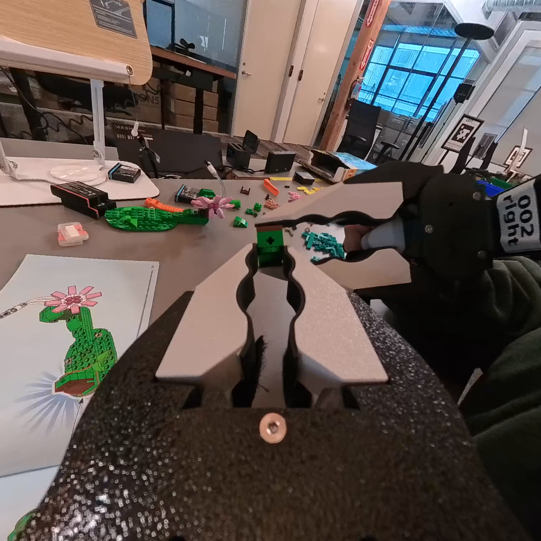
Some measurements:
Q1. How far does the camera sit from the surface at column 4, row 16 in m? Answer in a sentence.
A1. The depth is 0.24 metres.

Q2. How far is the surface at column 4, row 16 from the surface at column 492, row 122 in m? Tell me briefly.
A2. Roughly 7.01 metres in a straight line.

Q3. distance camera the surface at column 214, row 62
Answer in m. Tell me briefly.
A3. 3.34 metres from the camera.

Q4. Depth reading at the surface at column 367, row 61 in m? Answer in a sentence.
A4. It's about 3.17 metres away.

